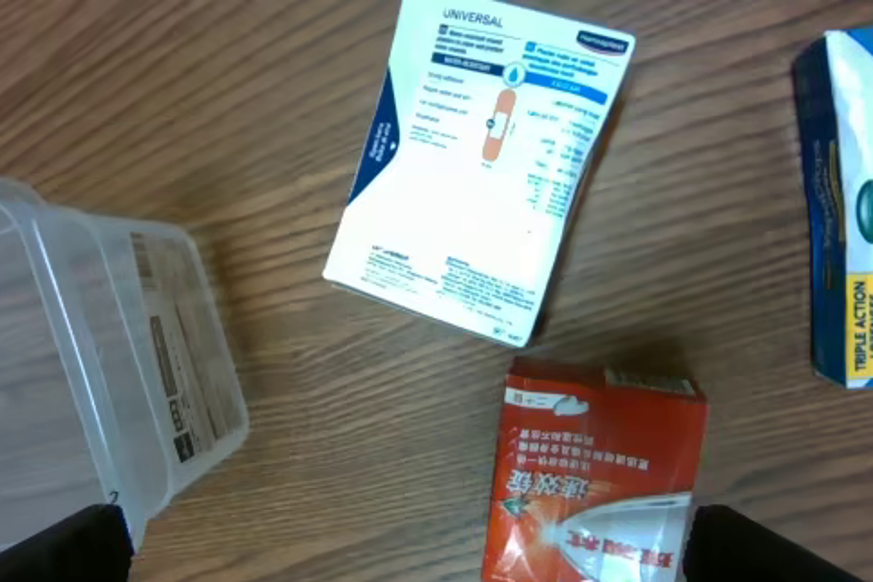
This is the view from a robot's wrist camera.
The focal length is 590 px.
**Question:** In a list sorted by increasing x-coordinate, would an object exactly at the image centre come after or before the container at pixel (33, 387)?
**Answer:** after

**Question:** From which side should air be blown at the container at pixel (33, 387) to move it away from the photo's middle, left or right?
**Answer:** right

